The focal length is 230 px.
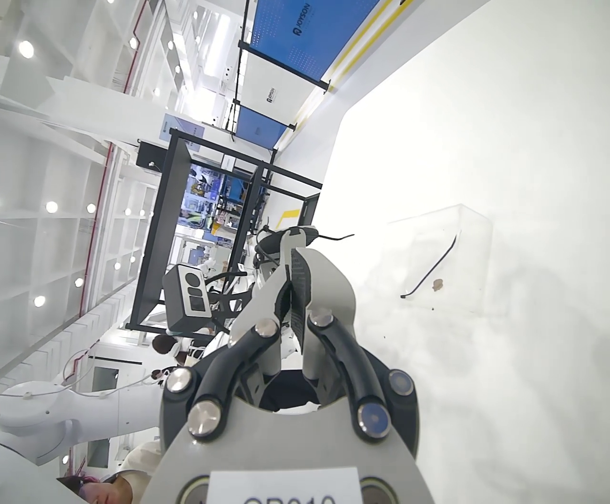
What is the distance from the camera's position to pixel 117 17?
253.7cm

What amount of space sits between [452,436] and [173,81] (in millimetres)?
4868

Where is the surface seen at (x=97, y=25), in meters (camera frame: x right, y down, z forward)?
(-2.335, -2.525, 2.395)

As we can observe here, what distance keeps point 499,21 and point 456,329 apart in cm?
35.5

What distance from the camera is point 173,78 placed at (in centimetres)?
358.5

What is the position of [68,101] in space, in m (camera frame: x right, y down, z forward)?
(-2.216, -1.349, 2.055)

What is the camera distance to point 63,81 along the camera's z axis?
2.013 m

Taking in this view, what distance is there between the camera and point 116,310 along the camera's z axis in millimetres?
3688

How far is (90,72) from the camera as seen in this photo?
256.8 centimetres

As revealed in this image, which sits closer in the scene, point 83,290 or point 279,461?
point 279,461

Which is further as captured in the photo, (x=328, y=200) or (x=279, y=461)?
(x=328, y=200)

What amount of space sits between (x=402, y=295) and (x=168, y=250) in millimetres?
906

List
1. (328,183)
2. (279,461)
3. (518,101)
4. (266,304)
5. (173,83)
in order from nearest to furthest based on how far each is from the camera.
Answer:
1. (279,461)
2. (266,304)
3. (518,101)
4. (328,183)
5. (173,83)

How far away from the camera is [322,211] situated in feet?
1.908

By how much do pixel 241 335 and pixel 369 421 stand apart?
0.157ft

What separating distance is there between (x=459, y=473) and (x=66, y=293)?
14.898 feet

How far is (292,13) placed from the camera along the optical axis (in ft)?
5.824

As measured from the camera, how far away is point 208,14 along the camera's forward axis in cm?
328.4

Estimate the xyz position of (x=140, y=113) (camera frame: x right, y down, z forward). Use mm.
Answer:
(-1517, -1231, 2165)

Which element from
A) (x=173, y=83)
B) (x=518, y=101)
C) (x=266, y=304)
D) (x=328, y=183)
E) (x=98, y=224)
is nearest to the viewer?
(x=266, y=304)

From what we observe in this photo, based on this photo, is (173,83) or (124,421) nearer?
(124,421)

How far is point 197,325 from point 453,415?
0.254 m

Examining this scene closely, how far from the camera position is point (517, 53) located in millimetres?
209
